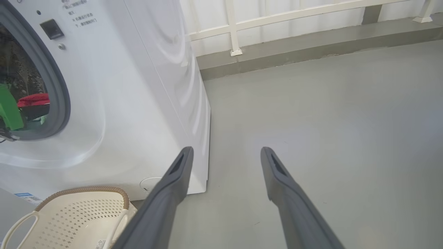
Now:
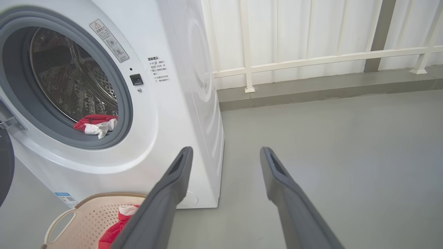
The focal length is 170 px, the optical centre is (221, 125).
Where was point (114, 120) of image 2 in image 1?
hidden
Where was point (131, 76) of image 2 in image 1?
[43, 26]
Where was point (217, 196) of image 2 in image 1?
[205, 179]
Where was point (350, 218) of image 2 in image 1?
[359, 190]
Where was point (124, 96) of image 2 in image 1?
[45, 61]
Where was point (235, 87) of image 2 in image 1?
[220, 51]
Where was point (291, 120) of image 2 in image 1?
[285, 84]
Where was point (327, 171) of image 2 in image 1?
[329, 138]
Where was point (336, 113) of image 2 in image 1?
[335, 72]
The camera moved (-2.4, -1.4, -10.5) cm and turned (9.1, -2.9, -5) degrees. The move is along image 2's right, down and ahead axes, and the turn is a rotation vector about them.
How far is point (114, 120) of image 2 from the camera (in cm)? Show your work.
Same point in image 1: hidden, so can't triangulate
Depth ≈ 48.7 cm
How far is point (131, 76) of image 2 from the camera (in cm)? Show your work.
Same point in image 1: (43, 26)
Lens distortion: too large to triangulate
Depth ≈ 32.7 cm
